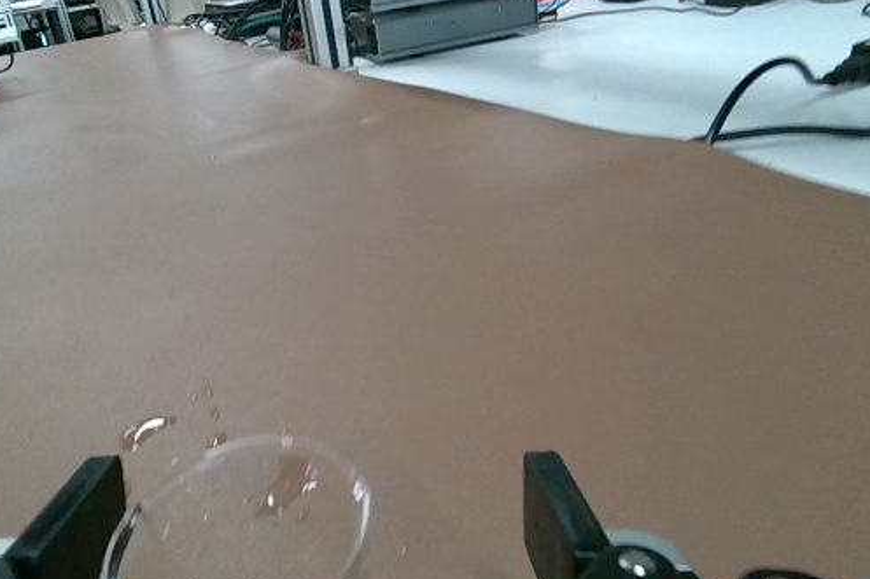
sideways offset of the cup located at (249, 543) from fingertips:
Left: 2.5 centimeters
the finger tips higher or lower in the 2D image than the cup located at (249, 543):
Higher
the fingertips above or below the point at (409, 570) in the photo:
Above
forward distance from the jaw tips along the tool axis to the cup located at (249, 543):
3.1 centimeters
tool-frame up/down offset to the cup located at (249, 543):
Down: 4.2 centimeters
